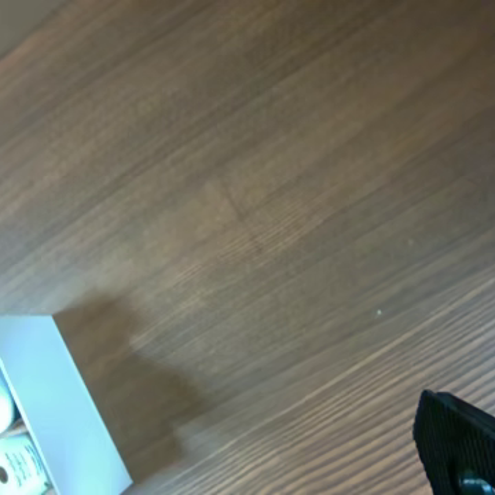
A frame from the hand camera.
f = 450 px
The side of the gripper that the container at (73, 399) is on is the left.
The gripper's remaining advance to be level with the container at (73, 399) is 9.7 inches.
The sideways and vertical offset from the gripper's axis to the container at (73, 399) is 5.2 inches left and 9.1 inches down.
